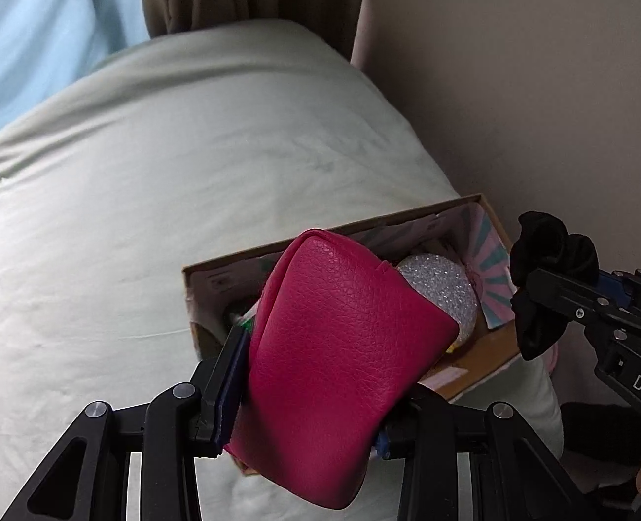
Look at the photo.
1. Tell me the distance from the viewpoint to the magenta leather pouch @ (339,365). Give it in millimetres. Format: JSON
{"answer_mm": 80}
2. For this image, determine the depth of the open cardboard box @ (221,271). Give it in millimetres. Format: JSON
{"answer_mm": 225}
